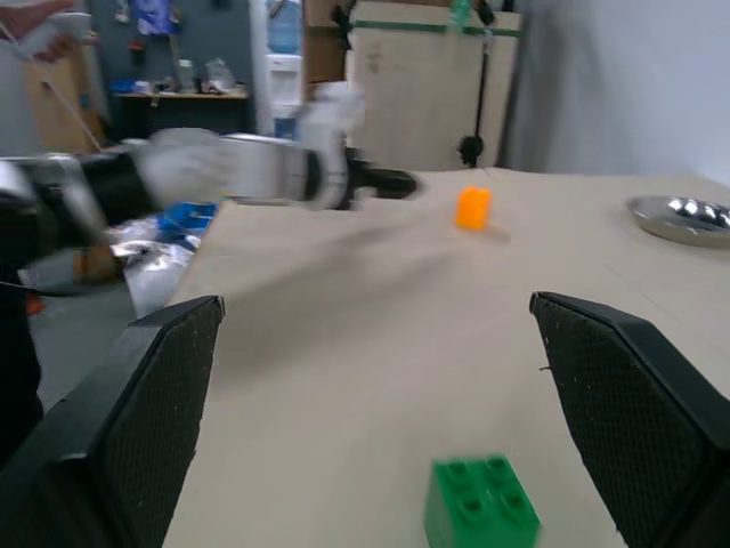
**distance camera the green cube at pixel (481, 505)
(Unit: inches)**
6.6 inches

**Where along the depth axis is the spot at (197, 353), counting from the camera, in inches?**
3.5 inches

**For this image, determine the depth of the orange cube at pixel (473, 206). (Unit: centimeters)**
52.6 centimeters

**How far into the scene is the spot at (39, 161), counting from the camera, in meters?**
0.324 meters

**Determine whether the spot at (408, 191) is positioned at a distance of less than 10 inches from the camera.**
no

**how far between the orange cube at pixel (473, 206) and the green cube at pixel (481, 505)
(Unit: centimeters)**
40.4 centimeters

